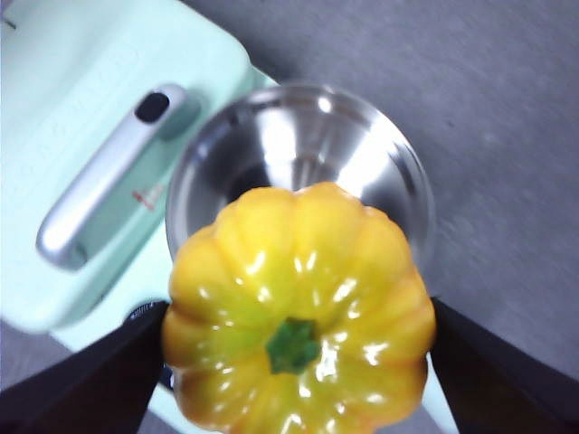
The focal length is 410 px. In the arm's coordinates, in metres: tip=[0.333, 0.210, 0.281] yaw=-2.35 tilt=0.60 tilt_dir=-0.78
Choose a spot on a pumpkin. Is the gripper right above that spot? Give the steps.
Pumpkin: at (298, 349)
Where the gripper would land: (299, 313)
Gap right in the picture ≈ 0.000 m
Gap up in the picture ≈ -0.007 m
Picture right, in the arm's axes = (cos(yaw), sin(yaw)) = (cos(-2.35), sin(-2.35)) = (-0.703, -0.711)
Picture up, in the arm's axes = (-sin(yaw), cos(yaw)) = (0.711, -0.703)
Move = gap right × picture right + gap up × picture up = 0.000 × (-0.703, -0.711) + (-0.007) × (0.711, -0.703) = (-0.005, 0.005) m
Goal = tip + move = (0.333, 0.210) + (-0.005, 0.005) = (0.328, 0.215) m
Length of the move = √((-0.005)² + 0.005²) = 0.007 m
Lined up (within 0.02 m)? 0.007 < 0.02, so yes
